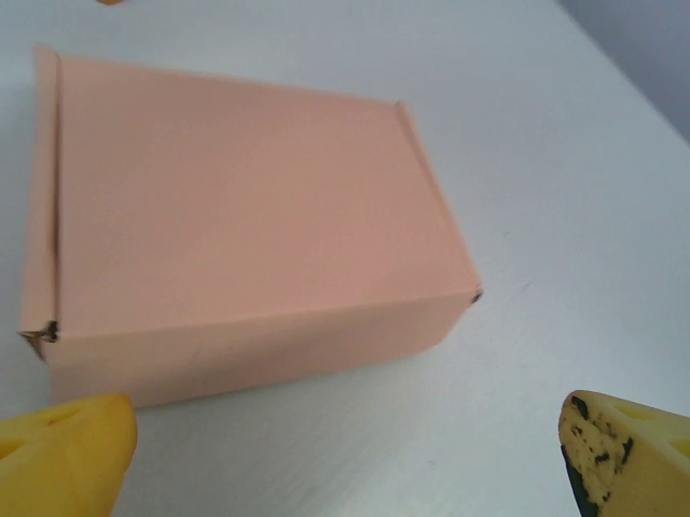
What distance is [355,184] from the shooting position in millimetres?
155

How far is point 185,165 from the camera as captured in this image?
130 mm

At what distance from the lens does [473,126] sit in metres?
0.308

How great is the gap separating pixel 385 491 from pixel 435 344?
0.062 metres

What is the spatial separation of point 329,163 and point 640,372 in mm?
236

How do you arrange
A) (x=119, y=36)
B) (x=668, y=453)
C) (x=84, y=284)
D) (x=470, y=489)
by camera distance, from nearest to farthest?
(x=668, y=453), (x=84, y=284), (x=470, y=489), (x=119, y=36)

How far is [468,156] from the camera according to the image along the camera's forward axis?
0.287 m

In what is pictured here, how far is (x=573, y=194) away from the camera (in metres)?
0.321

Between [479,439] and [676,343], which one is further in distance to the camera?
[676,343]

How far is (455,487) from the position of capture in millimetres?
172

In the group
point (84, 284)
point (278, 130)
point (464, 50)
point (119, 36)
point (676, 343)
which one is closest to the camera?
point (84, 284)

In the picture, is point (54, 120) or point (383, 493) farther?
point (383, 493)

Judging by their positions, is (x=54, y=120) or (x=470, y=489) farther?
(x=470, y=489)

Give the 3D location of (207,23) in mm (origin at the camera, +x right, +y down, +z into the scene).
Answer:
(-77, -136, 242)

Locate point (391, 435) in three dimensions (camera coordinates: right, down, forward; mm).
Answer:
(21, 72, 171)

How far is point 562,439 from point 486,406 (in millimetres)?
111

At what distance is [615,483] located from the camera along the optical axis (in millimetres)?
75

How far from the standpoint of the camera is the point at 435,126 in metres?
0.287

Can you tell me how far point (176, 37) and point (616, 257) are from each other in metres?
0.321

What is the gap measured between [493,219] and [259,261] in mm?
188

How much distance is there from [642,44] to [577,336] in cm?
45.9

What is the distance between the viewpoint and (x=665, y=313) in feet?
0.971

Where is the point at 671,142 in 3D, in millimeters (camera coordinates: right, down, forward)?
(362, -127, 460)
